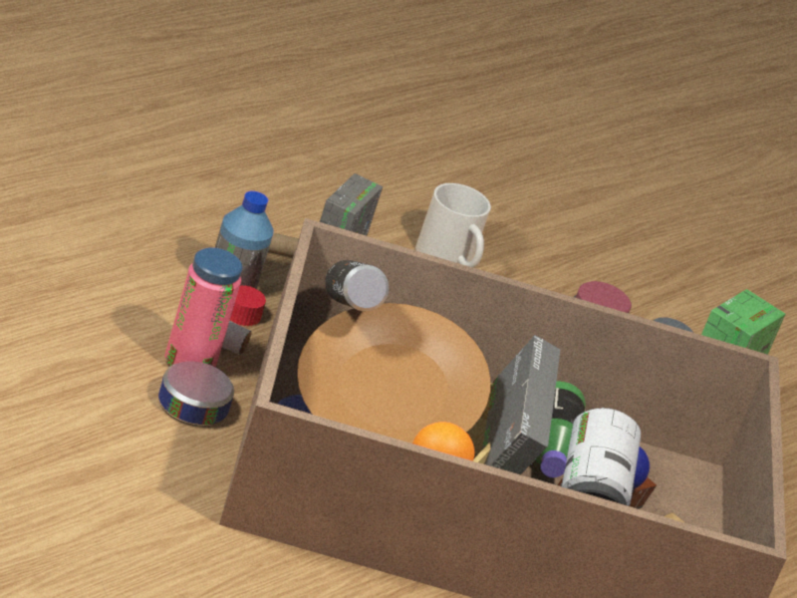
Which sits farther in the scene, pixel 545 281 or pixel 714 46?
pixel 714 46

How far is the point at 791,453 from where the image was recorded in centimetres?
331.3

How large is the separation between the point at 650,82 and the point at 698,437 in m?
0.981

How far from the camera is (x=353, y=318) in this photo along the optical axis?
3046mm

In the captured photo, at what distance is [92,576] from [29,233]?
63.4 cm

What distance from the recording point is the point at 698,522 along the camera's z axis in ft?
10.267

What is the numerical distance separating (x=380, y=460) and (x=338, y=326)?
10.64 inches

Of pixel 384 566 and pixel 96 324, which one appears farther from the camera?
pixel 96 324

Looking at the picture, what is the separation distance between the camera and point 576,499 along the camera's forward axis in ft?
9.229

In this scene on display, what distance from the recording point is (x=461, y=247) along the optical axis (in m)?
3.425

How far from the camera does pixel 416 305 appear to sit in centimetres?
316.2

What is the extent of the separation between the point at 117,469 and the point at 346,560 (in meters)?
0.276

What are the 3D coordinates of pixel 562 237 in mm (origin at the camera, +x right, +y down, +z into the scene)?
(227, -85, 3597)

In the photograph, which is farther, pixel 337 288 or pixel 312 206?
pixel 312 206

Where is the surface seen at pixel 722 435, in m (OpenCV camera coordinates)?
(0.401, 0.168, 3.217)

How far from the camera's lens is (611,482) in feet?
9.337

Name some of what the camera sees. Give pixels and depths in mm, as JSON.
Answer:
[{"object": "bottle", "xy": [248, 236], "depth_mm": 3192}, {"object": "cap", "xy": [248, 306], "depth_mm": 3196}]

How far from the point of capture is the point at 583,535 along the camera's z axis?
9.310ft
